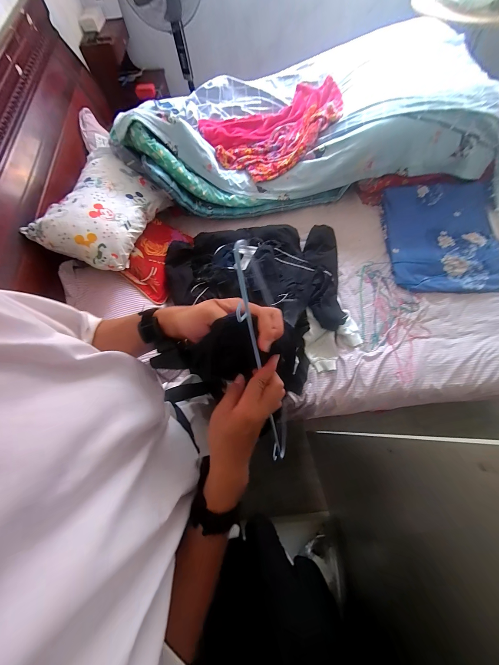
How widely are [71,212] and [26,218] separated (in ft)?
0.698

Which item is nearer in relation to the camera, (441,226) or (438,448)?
(438,448)

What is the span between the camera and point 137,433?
28.2cm

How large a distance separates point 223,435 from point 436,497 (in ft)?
4.014

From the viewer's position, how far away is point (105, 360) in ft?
0.926

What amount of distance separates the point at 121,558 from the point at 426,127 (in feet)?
5.718

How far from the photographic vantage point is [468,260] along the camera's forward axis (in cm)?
119.8

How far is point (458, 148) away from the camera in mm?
1183

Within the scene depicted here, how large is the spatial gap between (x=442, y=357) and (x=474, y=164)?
0.994m

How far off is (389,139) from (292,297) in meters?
0.904

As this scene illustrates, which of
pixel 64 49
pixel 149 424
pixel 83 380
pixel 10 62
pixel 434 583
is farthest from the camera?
pixel 64 49

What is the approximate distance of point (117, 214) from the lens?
1000 millimetres

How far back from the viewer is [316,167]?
1274 millimetres

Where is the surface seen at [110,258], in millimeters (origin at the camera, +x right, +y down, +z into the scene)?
(-564, -302, 985)

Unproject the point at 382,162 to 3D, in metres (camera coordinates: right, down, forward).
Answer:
(0.669, -0.860, 1.241)

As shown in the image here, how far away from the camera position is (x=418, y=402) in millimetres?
1145

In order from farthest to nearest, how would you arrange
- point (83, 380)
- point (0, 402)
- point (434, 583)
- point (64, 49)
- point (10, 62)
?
1. point (64, 49)
2. point (10, 62)
3. point (434, 583)
4. point (83, 380)
5. point (0, 402)

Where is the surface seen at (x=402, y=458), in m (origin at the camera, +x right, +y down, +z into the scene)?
(0.743, 0.614, 1.199)

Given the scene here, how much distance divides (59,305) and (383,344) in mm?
1166

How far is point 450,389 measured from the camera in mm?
1063

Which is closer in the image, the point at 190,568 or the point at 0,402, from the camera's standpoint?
the point at 0,402

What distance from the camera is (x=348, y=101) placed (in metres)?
1.484
